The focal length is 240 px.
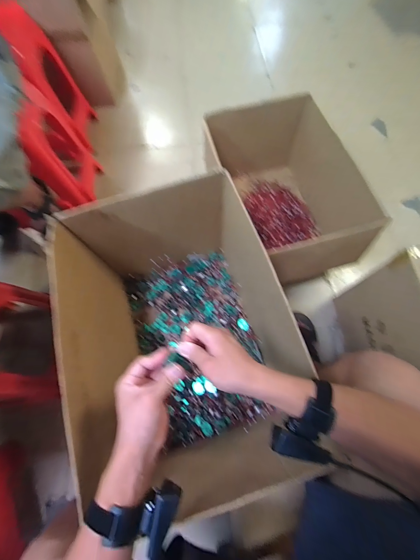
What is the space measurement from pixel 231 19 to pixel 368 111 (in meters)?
1.278

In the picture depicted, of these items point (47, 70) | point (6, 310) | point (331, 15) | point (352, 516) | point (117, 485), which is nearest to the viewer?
point (117, 485)

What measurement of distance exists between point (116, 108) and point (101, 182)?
0.660 m

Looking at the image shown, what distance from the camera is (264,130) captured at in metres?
0.971

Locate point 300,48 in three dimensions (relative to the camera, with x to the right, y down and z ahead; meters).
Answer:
(0.647, -1.667, 1.699)

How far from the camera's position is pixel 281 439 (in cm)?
29.7

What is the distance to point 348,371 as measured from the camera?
441 mm

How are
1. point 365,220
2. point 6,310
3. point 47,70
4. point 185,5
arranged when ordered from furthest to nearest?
point 185,5 > point 47,70 > point 6,310 > point 365,220

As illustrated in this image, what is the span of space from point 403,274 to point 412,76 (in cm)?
158.0

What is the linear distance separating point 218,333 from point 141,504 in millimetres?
229

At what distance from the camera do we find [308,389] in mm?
303

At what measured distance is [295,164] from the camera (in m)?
1.048

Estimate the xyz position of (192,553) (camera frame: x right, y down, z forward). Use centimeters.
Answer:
(-3.2, 50.9, 44.0)

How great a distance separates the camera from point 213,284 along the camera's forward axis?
3.074ft

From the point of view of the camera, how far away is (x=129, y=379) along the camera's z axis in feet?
1.115

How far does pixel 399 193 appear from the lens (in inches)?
51.05

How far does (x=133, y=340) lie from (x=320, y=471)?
0.607 m

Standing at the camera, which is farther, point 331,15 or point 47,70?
point 331,15

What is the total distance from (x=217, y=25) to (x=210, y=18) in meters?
0.092

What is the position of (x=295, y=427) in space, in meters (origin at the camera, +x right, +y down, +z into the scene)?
(0.111, 0.192, 0.307)

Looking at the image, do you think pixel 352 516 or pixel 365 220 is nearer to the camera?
pixel 352 516

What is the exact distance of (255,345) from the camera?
842 millimetres

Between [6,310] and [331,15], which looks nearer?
[6,310]
